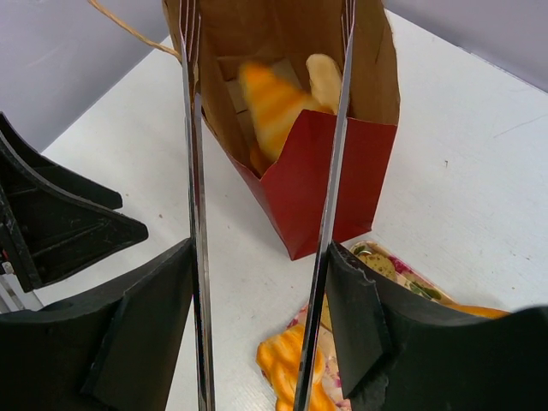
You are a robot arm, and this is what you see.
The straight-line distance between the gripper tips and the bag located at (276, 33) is 39.7cm.
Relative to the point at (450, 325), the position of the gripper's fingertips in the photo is higher.
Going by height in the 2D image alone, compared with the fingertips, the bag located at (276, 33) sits higher.
